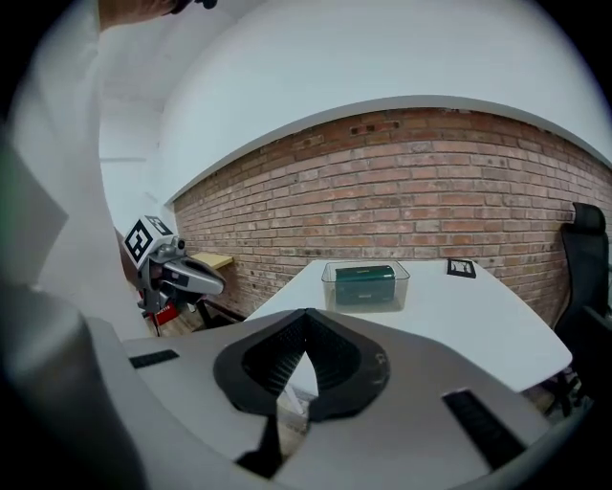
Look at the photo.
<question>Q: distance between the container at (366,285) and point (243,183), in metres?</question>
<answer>0.974 m</answer>
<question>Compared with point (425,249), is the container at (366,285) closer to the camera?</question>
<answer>yep</answer>
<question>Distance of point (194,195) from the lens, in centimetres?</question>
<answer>125.8 cm</answer>
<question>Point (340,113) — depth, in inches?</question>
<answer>19.7 in</answer>
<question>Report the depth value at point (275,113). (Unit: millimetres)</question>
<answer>573 mm</answer>
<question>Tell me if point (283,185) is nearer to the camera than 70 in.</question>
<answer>yep</answer>
